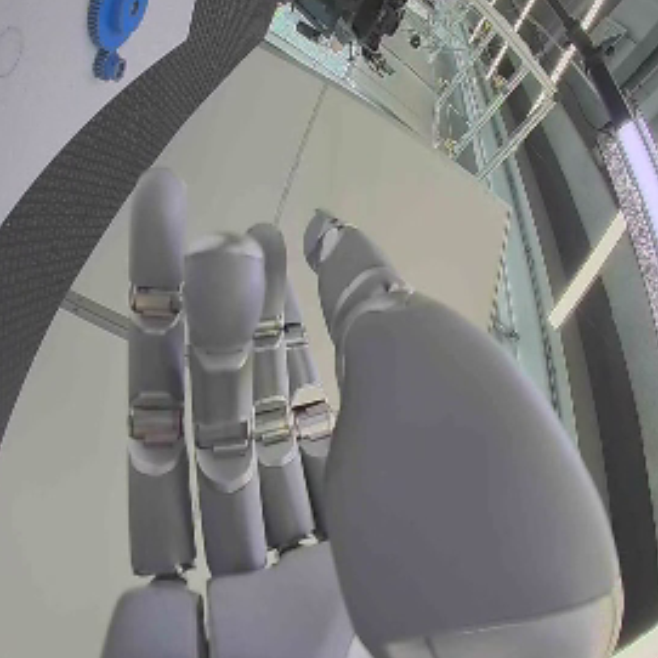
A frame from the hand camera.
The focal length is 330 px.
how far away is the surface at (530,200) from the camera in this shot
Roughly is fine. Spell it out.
Two hundred thirteen centimetres
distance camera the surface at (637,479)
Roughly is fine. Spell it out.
One hundred twenty-nine centimetres
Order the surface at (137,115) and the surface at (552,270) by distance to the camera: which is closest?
The surface at (137,115)
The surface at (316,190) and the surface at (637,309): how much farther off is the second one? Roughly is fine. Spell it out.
Forty-one centimetres
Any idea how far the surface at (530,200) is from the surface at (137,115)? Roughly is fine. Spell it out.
Two hundred sixty-one centimetres
